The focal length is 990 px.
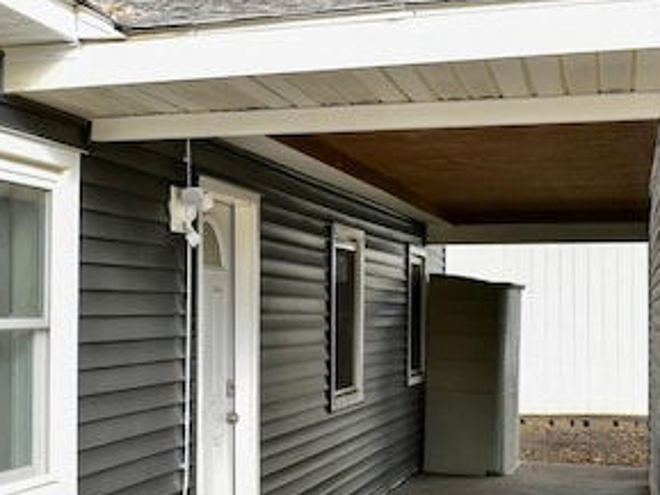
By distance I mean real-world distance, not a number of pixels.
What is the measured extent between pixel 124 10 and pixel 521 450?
9.42 metres

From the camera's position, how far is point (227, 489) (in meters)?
5.09

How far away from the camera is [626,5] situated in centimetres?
272

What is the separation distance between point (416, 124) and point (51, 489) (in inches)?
69.1

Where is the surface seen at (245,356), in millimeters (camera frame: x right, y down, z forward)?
(-452, 584, 5196)

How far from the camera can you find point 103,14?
10.3 feet

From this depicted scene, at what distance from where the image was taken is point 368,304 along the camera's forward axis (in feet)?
24.8

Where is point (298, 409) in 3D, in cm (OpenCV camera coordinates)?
(-20, 99, 593)

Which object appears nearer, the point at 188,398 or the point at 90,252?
the point at 90,252

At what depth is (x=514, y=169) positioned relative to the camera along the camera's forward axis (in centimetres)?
643

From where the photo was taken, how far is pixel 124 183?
3.94 metres

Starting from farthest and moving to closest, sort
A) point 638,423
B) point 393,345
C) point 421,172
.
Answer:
point 638,423 → point 393,345 → point 421,172

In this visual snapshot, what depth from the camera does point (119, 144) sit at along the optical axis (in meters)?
3.89

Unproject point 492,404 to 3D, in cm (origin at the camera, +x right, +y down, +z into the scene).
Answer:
(150, 147, 917)

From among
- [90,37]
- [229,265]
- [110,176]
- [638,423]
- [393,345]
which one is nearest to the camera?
[90,37]

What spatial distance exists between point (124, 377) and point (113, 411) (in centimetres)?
16

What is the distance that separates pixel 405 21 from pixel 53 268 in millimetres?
1456

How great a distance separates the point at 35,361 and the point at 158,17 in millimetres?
1230

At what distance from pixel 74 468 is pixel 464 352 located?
6.16 metres

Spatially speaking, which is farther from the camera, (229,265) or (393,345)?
(393,345)

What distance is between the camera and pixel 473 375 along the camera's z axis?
9.13 m

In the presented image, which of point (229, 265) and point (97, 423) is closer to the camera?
point (97, 423)

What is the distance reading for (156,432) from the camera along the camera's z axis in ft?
13.4
